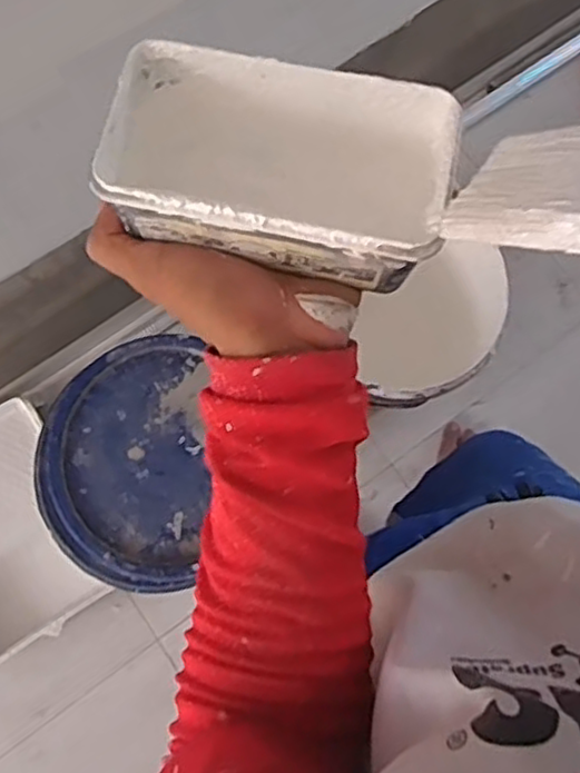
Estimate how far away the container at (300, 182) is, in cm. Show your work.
Edges: (105, 119), (449, 198)
True size ≈ 16.0 cm
Size in pixels = √((449 - 105)² + (198 - 119)²) = 353 px
Focal length ≈ 750 px
Depth = focal length · true size / size in pixels = 750 · 16.0 / 353 = 34.0 cm
